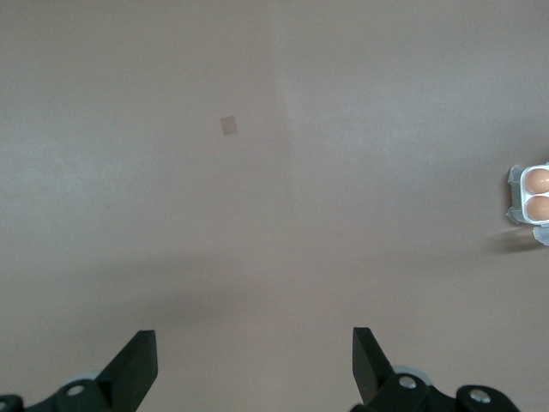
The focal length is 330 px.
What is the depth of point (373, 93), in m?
0.564
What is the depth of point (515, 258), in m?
0.591
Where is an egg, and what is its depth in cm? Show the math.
Position in the image: (536, 180)
Edge pixels: (536, 168), (536, 193)
Span in the image = 193 − 168 = 25 px
Physical span ≈ 4.1 cm
Distance = focal length × physical span / span in the image = 330 × 4.1 / 25 = 54.1 cm
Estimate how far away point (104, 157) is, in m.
0.562
